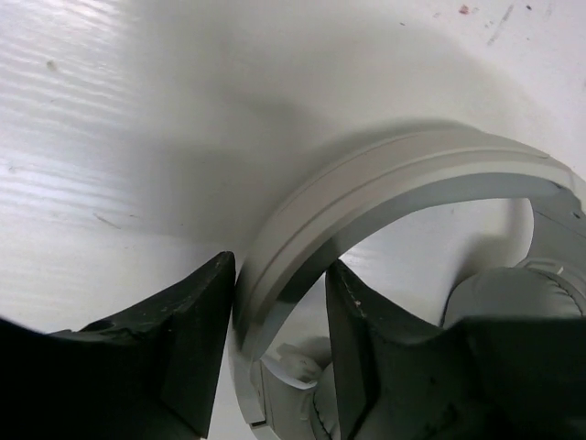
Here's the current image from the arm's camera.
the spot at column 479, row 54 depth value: 0.153 metres.
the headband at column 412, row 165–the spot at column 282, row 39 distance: 0.065 metres.
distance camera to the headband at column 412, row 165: 0.114 metres.
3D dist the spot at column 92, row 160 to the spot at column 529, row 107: 0.196 metres.
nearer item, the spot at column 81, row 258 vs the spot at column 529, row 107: The spot at column 81, row 258.
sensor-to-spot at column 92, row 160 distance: 0.130 metres.
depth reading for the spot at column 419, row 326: 0.076 metres.
